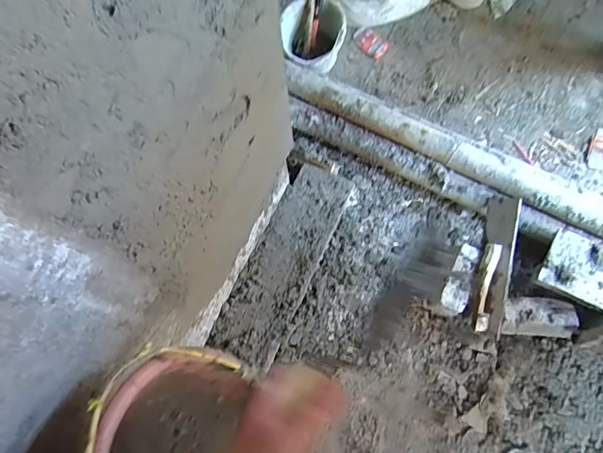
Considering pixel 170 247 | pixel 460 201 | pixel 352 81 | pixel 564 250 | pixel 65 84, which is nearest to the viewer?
pixel 65 84

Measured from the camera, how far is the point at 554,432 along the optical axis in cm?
121.9

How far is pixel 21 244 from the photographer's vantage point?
38.7 centimetres

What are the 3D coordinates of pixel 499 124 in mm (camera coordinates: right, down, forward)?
(699, -361, 1523)

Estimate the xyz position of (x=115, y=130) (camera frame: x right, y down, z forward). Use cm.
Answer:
(-19.1, -9.8, 44.1)

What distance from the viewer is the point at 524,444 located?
1220 millimetres

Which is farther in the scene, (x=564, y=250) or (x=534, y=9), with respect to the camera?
(x=534, y=9)

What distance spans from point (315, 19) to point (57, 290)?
4.515 ft

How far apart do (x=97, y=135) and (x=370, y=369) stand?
1.075 meters

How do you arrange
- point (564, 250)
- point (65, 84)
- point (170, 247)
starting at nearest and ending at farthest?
point (65, 84)
point (170, 247)
point (564, 250)

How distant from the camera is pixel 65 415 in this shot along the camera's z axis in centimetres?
61.0

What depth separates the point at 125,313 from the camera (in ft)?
2.090

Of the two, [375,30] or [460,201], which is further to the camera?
[375,30]

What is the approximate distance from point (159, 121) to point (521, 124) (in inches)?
55.24

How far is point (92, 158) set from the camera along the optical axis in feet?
1.401

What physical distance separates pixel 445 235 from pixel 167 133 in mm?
1063

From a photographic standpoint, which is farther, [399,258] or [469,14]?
[469,14]

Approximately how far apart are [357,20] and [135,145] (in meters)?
1.374

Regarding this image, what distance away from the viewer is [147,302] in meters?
0.694

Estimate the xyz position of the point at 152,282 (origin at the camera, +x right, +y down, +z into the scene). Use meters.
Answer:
(-0.236, 0.089, 0.681)

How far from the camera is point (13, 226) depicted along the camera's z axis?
0.370 m

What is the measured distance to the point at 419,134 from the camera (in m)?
1.285

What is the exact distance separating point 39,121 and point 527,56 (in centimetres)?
171.4
